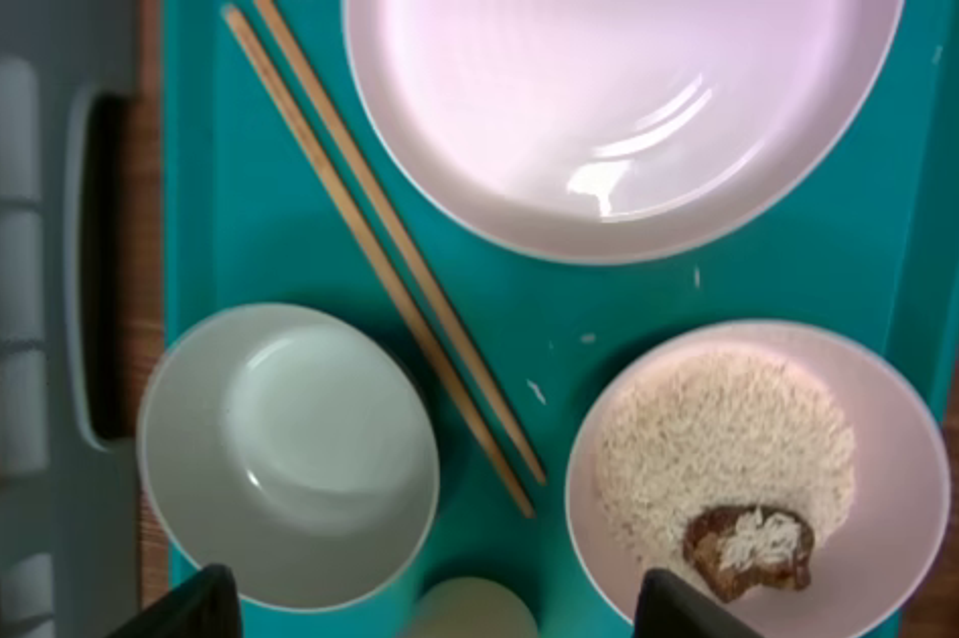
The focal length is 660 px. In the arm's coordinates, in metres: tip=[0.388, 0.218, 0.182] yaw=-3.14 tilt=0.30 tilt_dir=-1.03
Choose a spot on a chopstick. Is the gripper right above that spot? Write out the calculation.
Chopstick: pixel (329, 183)
Spot straight below the gripper: (507, 372)
Error right in the picture: about -0.075 m
Error up in the picture: about 0.077 m
Picture right, in the arm's axes = (cos(yaw), sin(yaw)) = (cos(-3.14), sin(-3.14)) = (-1.000, -0.002)
Picture up, in the arm's axes = (-sin(yaw), cos(yaw)) = (0.002, -1.000)
Move = error right * picture right + error up * picture up = -0.075 * (-1.000, -0.002) + 0.077 * (0.002, -1.000) = (0.075, -0.077) m
New position = tip + move = (0.388, 0.218) + (0.075, -0.077) = (0.463, 0.141) m
Distance to move = sqrt(0.075^2 + (-0.077)^2) = 0.107 m
Lined up (within 0.02 m)? 0.107 >= 0.02, so no
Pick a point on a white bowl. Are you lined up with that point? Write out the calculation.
White bowl: pixel (288, 462)
Spot straight below the gripper: (507, 372)
Error right in the picture: about -0.097 m
Error up in the picture: about -0.045 m
Picture right, in the arm's axes = (cos(yaw), sin(yaw)) = (cos(-3.14), sin(-3.14)) = (-1.000, -0.002)
Picture up, in the arm's axes = (-sin(yaw), cos(yaw)) = (0.002, -1.000)
Move = error right * picture right + error up * picture up = -0.097 * (-1.000, -0.002) + (-0.045) * (0.002, -1.000) = (0.097, 0.045) m
New position = tip + move = (0.388, 0.218) + (0.097, 0.045) = (0.485, 0.263) m
Distance to move = sqrt(0.097^2 + 0.045^2) = 0.107 m
Lined up (within 0.02 m)? 0.107 >= 0.02, so no
